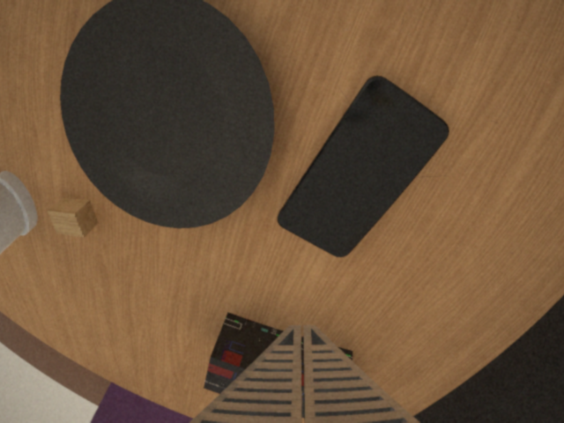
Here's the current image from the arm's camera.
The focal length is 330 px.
From the lens, the block seen at (73, 217) is about 29.4 cm away.
The phone seen at (362, 167) has a depth from the camera of 23.3 cm.
The camera is separated from the plate seen at (167, 110) by 24.1 cm.
The distance between the lens and pixel (50, 233) is 36.5 cm.
Seen from the camera, pixel (312, 181) lies at a depth of 24.7 cm.
The camera sees pixel (75, 324) at a depth of 48.8 cm.
In camera coordinates, pixel (4, 156) has a depth of 31.2 cm.
